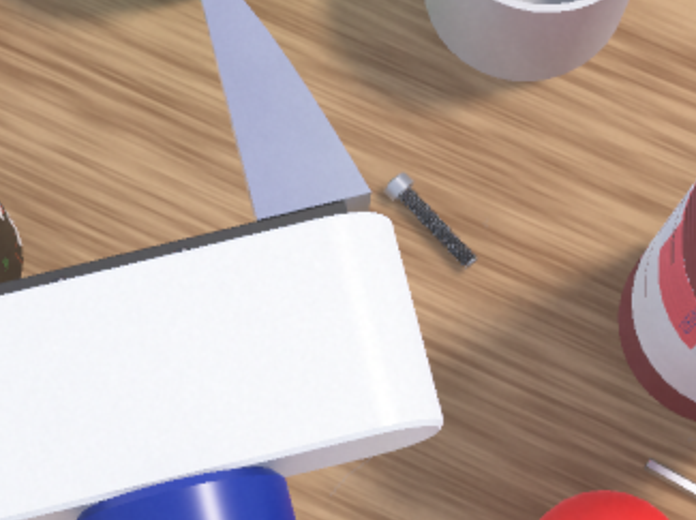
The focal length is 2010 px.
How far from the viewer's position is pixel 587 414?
0.845 metres

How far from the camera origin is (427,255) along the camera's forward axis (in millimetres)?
859

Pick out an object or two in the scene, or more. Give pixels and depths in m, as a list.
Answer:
- bolt (429, 219): 0.853 m

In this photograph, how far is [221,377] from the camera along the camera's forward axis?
52.7 cm

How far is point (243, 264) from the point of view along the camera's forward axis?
21.04 inches

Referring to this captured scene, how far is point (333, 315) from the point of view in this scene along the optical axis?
0.532 metres

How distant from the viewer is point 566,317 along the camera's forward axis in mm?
854

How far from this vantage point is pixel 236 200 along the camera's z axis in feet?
2.832
